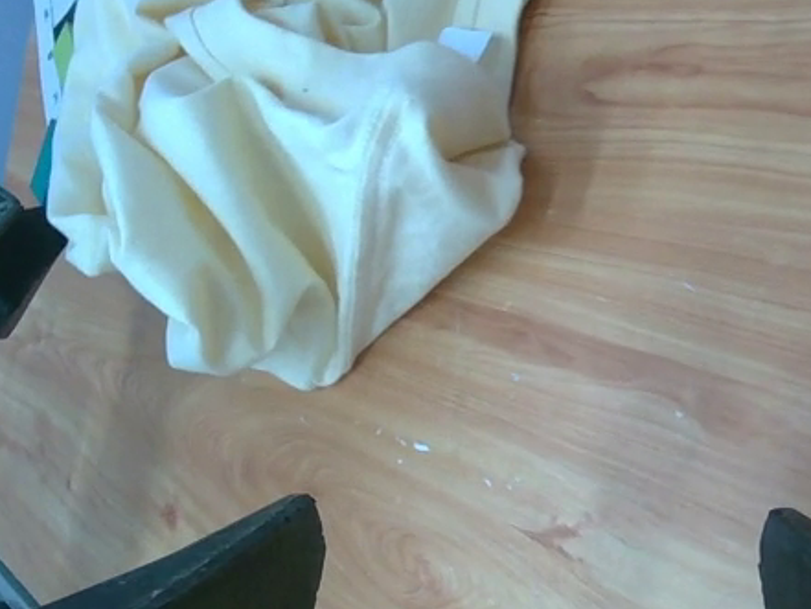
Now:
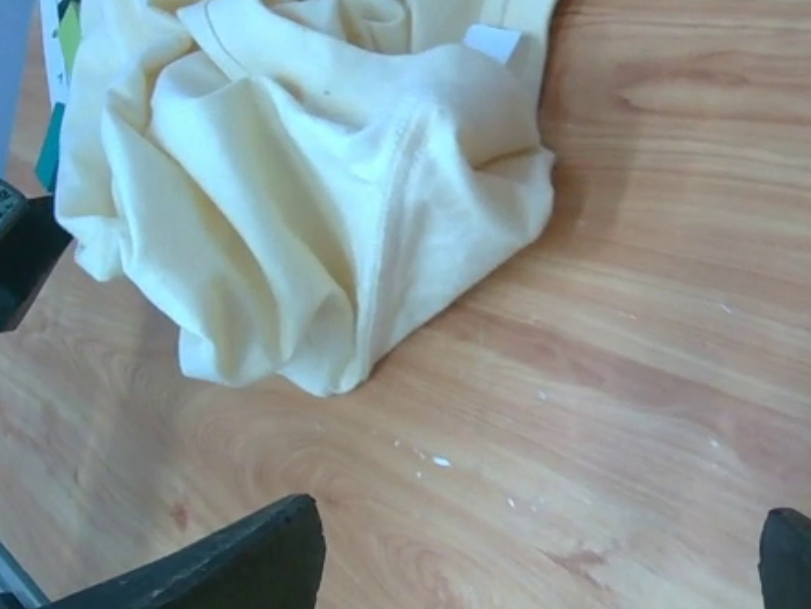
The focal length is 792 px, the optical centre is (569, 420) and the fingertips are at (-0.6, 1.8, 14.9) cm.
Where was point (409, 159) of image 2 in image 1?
[382, 147]
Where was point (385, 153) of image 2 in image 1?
[359, 142]
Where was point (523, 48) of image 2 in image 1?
[494, 48]
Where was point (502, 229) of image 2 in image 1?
[473, 214]
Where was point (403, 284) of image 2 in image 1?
[381, 273]
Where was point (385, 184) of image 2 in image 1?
[360, 173]
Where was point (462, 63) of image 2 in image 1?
[434, 60]
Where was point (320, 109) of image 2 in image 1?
[299, 104]
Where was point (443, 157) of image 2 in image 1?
[415, 146]
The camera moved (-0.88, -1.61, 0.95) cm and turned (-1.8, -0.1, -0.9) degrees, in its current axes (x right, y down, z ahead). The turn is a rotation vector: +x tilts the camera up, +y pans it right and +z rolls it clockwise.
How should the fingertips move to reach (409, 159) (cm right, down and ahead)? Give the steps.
In image 1: (382, 147)
Lens distortion: small
Corrected for the turn = (382, 147) rotated by (1.8, 0.1, 0.9) degrees = (386, 116)
Disparity in y = 116 - 159 = -43 px
Pixels from centre = 116 - 420 = -304 px
Depth = (focal length * move down - pixels from centre * move ahead) / disparity = (792 * (-1.61) - (-304) * 0.95) / (-43) = (-1275.12 - (-288.8)) / (-43) = -986.32 / (-43) = 22.9 cm
Right of the camera = (x - centre x) * depth / focal length = (409 - 569) * 22.9 / 792 = -4.6 cm
Down from the camera = (y - centre y) * depth / focal length = (159 - 420) * 22.9 / 792 = -7.5 cm
From the fingertips = (right, down, depth) - fingertips = (-4.6, -7.5, 22.9) - (-0.6, 1.8, 14.9) = (-4.0, -9.3, 8.0) cm
Is that point where the fingertips would close? no
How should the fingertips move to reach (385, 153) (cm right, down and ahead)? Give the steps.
In image 1: (359, 142)
Lens distortion: small
Corrected for the turn = (359, 142) rotated by (1.8, 0.1, 0.9) degrees = (363, 111)
Disparity in y = 111 - 153 = -42 px
Pixels from centre = 111 - 420 = -309 px
Depth = (focal length * move down - pixels from centre * move ahead) / disparity = (792 * (-1.61) - (-309) * 0.95) / (-42) = (-1275.12 - (-293.55)) / (-42) = -981.57 / (-42) = 23.4 cm
Right of the camera = (x - centre x) * depth / focal length = (385 - 569) * 23.4 / 792 = -5.4 cm
Down from the camera = (y - centre y) * depth / focal length = (153 - 420) * 23.4 / 792 = -7.9 cm
From the fingertips = (right, down, depth) - fingertips = (-5.4, -7.9, 23.4) - (-0.6, 1.8, 14.9) = (-4.8, -9.7, 8.5) cm
Is that point where the fingertips would close? no
